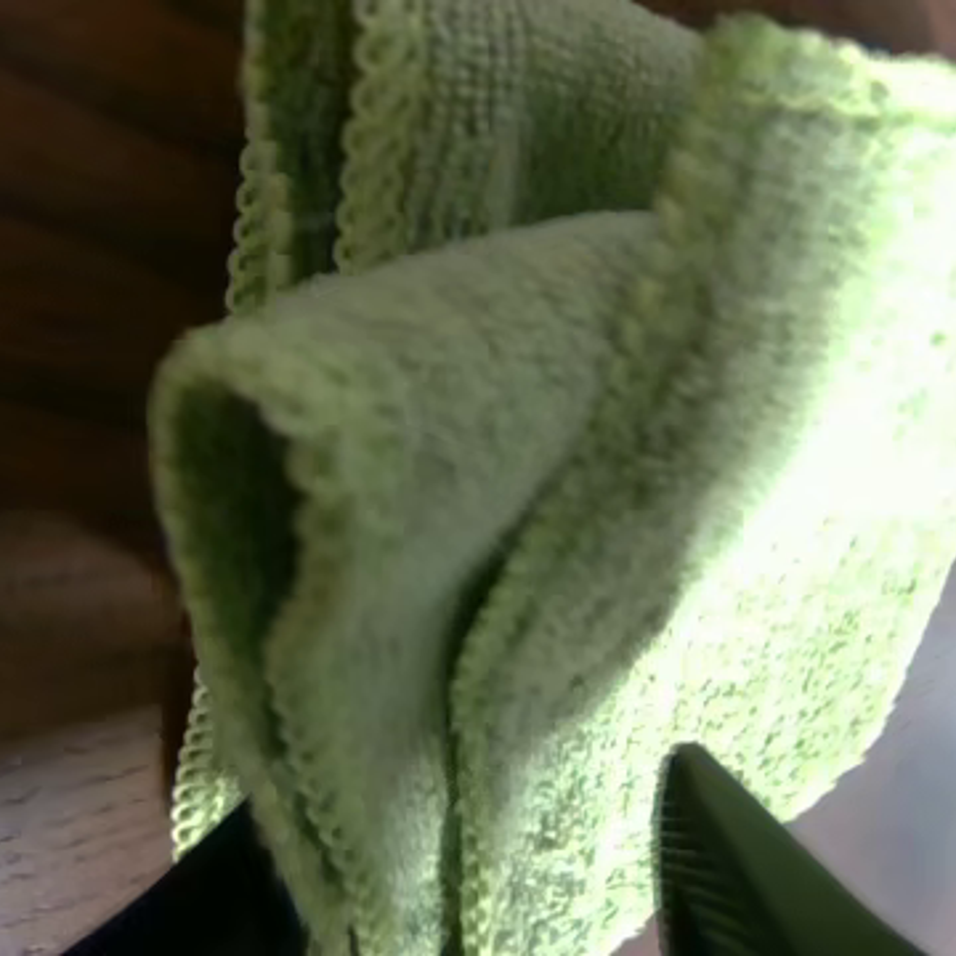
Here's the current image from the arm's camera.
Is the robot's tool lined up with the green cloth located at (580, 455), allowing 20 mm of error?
No.
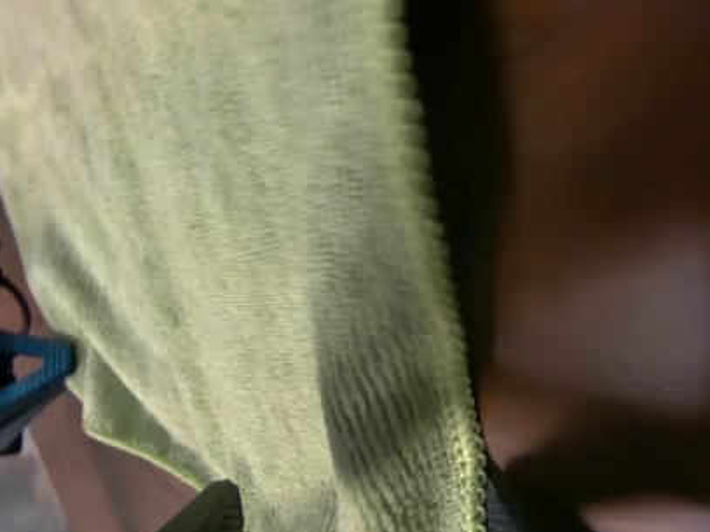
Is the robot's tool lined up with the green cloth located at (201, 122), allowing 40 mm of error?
No.
